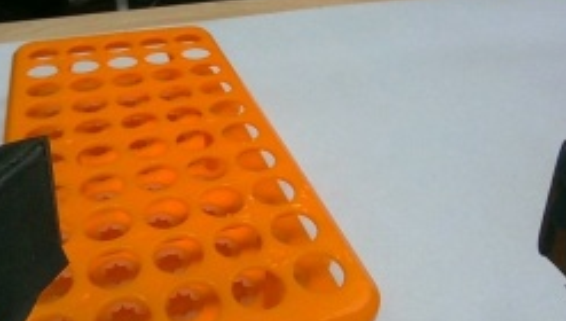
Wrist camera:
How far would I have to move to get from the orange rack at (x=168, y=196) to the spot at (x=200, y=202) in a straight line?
1.4 cm
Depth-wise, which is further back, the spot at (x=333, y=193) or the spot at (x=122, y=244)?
the spot at (x=333, y=193)
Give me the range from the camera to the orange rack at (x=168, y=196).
20.2 cm
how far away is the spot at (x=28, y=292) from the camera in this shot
7.8 cm
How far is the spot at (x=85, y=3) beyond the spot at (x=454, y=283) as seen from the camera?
175.2 cm
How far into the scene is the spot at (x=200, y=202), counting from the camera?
20.1 cm
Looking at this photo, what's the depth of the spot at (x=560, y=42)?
48.7 cm
